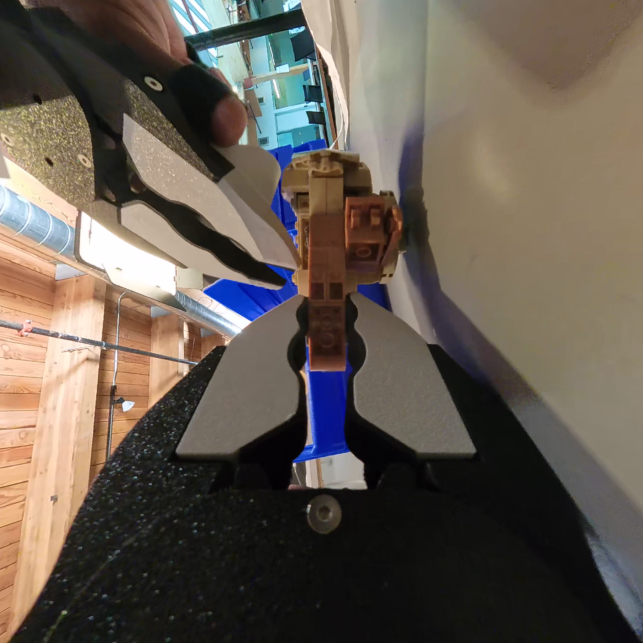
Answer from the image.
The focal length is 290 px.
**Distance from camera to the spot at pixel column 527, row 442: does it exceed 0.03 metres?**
Yes.

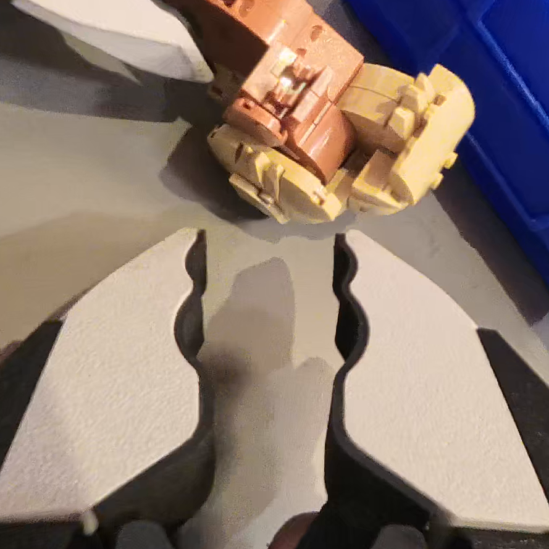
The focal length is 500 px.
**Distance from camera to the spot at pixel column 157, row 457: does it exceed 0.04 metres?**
Yes.

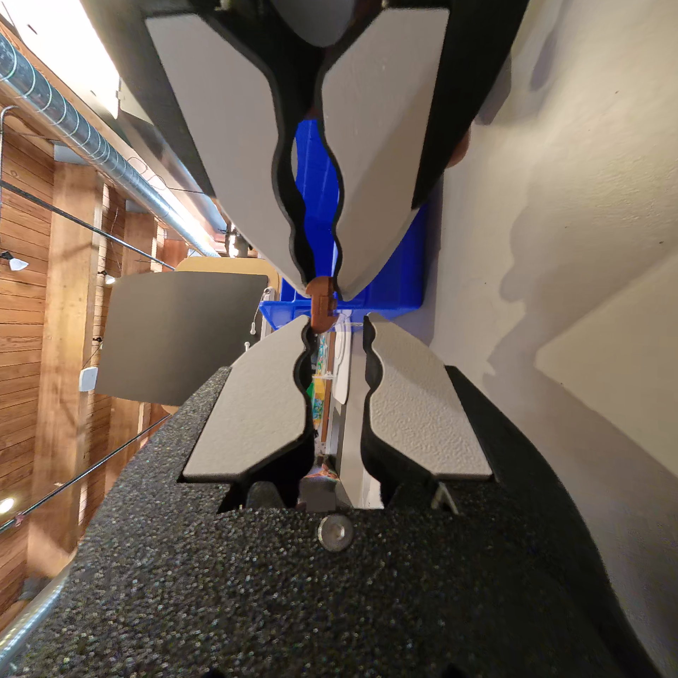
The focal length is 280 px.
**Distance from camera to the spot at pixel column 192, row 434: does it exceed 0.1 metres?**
No.

